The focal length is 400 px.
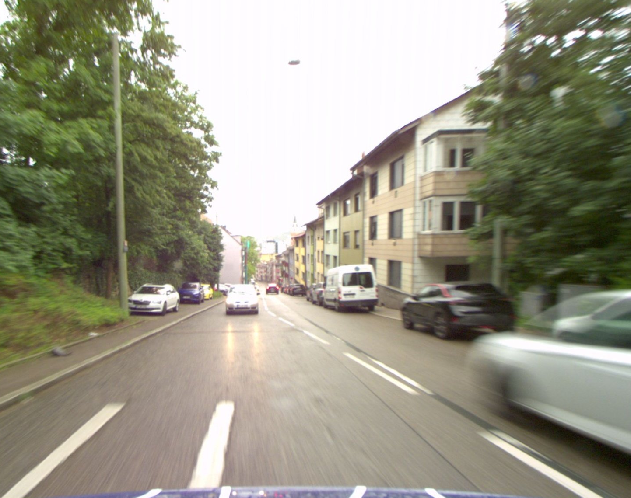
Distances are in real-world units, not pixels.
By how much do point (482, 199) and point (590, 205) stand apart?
3.52 metres

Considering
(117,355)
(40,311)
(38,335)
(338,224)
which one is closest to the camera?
(38,335)

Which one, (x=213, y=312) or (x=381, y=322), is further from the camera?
(x=213, y=312)

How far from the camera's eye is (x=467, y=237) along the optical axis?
1950cm

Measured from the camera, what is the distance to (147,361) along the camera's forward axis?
8.03 m

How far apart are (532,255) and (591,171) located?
8.35 ft

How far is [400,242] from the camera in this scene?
22.6 m

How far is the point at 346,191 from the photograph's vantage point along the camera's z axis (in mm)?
36478

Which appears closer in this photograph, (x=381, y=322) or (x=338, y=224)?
(x=381, y=322)

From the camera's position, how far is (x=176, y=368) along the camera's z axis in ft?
24.1

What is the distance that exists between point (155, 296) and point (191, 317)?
2.02 metres

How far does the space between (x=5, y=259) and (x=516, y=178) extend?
1407cm

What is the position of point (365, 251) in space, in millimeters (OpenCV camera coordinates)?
(3126, 290, 29695)

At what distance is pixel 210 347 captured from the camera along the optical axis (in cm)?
989

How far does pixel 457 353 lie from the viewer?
10.2 meters

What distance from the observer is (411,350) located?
1025cm

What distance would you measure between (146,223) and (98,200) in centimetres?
679

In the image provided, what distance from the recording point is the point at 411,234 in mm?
21181

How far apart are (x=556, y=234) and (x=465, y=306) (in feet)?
10.4

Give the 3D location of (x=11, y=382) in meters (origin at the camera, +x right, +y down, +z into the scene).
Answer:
(-5.05, 2.20, 5.54)

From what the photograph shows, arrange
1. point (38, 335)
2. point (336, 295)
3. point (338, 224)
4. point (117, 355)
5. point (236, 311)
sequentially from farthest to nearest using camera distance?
point (338, 224) → point (336, 295) → point (236, 311) → point (117, 355) → point (38, 335)

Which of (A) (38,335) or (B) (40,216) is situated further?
(B) (40,216)

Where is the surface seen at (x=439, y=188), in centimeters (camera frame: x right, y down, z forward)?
(506, -253, 1928)
